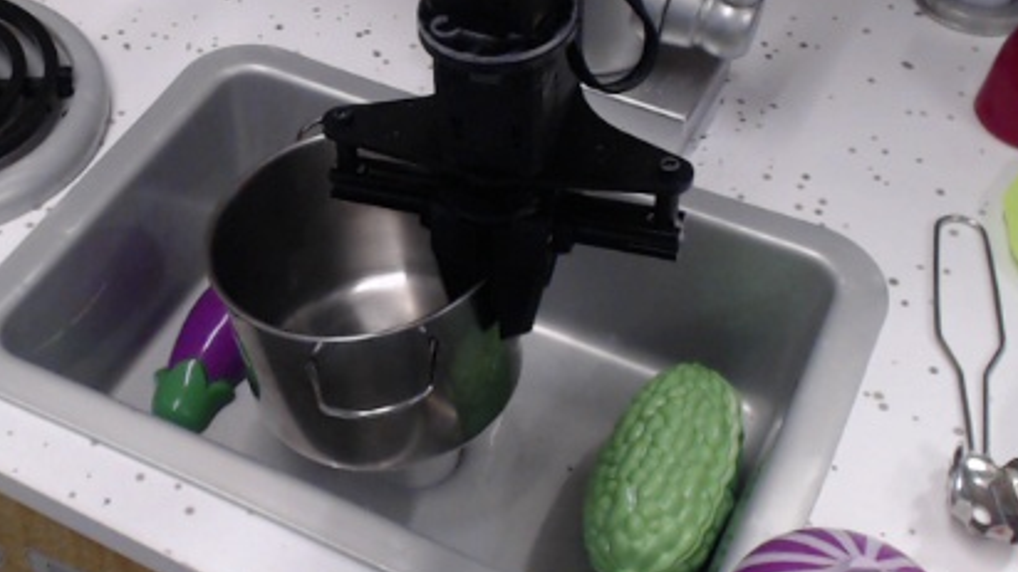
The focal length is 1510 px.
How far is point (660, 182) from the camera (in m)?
0.394
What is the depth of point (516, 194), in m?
0.421
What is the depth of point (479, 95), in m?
0.385
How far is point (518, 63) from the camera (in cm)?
36.5
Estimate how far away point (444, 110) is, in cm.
39.3
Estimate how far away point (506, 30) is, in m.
0.365
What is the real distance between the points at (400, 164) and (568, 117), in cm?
5.1
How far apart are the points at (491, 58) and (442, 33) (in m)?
0.016
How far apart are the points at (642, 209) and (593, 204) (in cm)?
1.3
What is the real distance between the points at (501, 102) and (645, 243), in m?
0.062
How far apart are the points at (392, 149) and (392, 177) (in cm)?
1.8
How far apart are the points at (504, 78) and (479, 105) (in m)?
0.020
